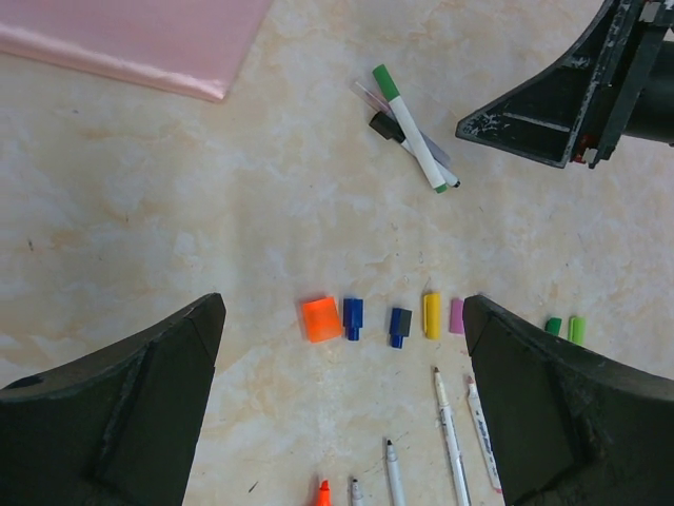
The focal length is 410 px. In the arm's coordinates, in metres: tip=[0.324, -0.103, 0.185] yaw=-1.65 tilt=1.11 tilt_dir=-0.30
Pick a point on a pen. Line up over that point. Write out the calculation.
Pen: at (445, 411)
Going straight down, the gripper lands at: (253, 321)
Gap right in the image ~ 0.170 m
Gap up in the image ~ -0.077 m
Image right, in the arm's axes = (cos(yaw), sin(yaw)) = (cos(-1.65), sin(-1.65)) = (-0.079, -0.997)
Image up, in the arm's axes = (-sin(yaw), cos(yaw)) = (0.997, -0.079)
Move = gap right * image right + gap up * image up = 0.170 * (-0.079, -0.997) + (-0.077) * (0.997, -0.079) = (-0.090, -0.163) m
Target = tip + move = (0.324, -0.103) + (-0.090, -0.163) = (0.234, -0.266) m
Length of the move = sqrt((-0.090)**2 + (-0.163)**2) = 0.186 m
Lined up to begin with (within 0.02 m)? 0.186 >= 0.02, so no
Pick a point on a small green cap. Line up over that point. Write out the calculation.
Small green cap: at (380, 73)
Going straight down, the gripper lands at: (253, 321)
Gap right in the image ~ 0.095 m
Gap up in the image ~ 0.210 m
Image right, in the arm's axes = (cos(yaw), sin(yaw)) = (cos(-1.65), sin(-1.65)) = (-0.079, -0.997)
Image up, in the arm's axes = (-sin(yaw), cos(yaw)) = (0.997, -0.079)
Move = gap right * image right + gap up * image up = 0.095 * (-0.079, -0.997) + 0.210 * (0.997, -0.079) = (0.202, -0.111) m
Target = tip + move = (0.324, -0.103) + (0.202, -0.111) = (0.526, -0.214) m
Length of the move = sqrt(0.202**2 + (-0.111)**2) = 0.230 m
Lined up to begin with (within 0.02 m)? 0.230 >= 0.02, so no
